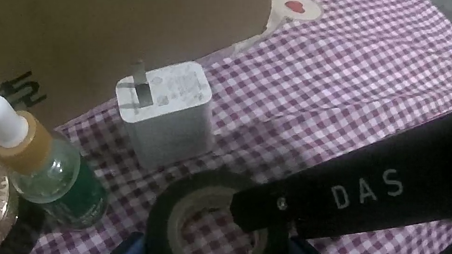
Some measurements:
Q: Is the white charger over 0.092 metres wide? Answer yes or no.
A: no
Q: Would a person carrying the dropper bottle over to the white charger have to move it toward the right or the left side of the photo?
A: right
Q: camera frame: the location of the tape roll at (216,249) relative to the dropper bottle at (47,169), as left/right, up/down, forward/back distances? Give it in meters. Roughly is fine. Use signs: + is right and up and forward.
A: 0.06, -0.04, 0.04
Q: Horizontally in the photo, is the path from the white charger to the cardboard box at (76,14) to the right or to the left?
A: left
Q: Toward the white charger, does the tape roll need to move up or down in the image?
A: up
